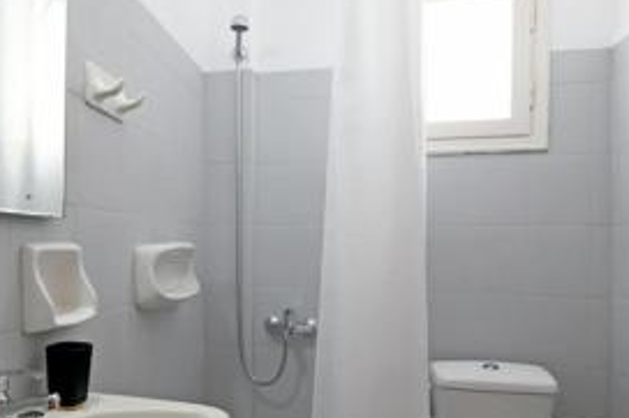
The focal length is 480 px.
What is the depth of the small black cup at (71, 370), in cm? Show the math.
Edge pixels: (69, 340), (68, 408)
Physical span ≈ 13.0 cm
Span in the image = √((69 − 68)² + (408 − 340)²) = 68 px
Distance = focal length × physical span ÷ span in the image = 480 × 13.0 ÷ 68 = 91.8 cm
